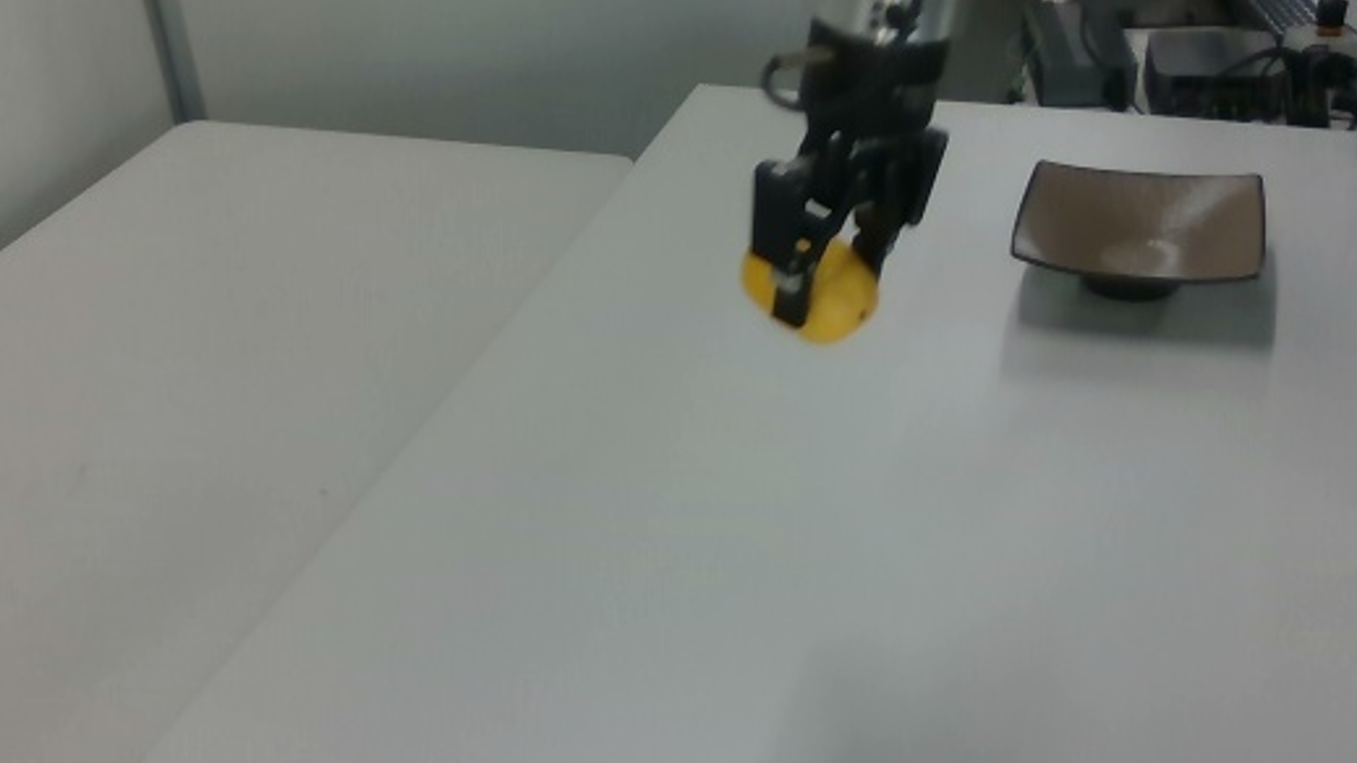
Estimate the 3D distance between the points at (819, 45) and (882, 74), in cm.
3.9
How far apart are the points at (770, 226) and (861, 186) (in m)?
0.06
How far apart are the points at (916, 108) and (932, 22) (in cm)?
5.1
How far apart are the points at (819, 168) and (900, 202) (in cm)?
7.9
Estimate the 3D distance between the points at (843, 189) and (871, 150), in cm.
2.9
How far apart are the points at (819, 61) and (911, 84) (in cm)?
5.1
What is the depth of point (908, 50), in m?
0.85
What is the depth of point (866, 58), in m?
0.83
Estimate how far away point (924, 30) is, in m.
0.82
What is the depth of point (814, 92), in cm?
86.3
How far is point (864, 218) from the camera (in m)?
0.96
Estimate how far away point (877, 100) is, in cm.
84.5
